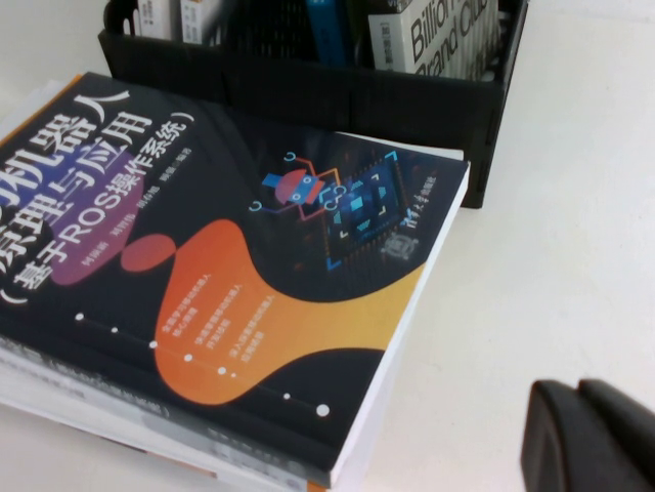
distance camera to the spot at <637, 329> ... 33.6 cm.
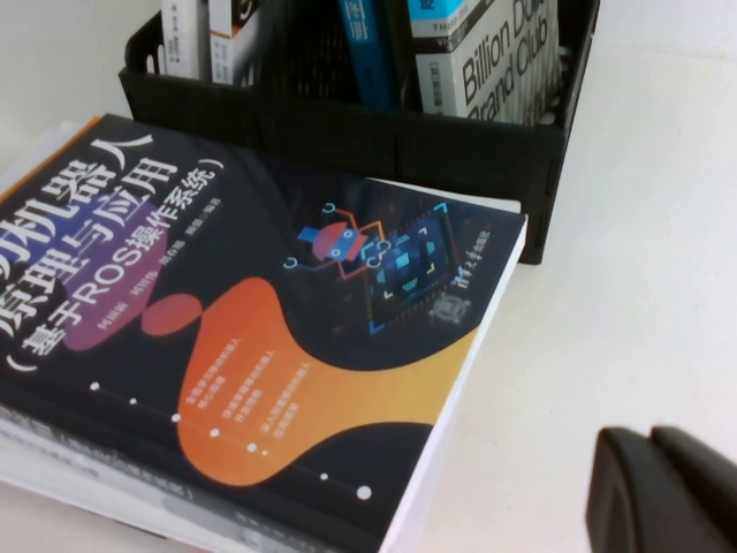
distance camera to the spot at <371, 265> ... 30.8 cm.
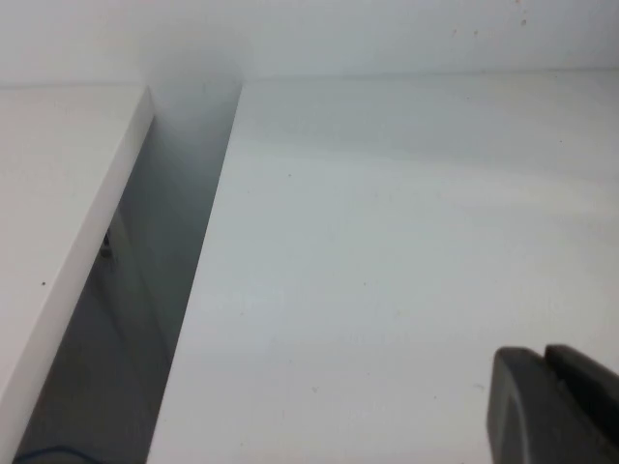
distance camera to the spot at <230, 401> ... 29.5 cm.
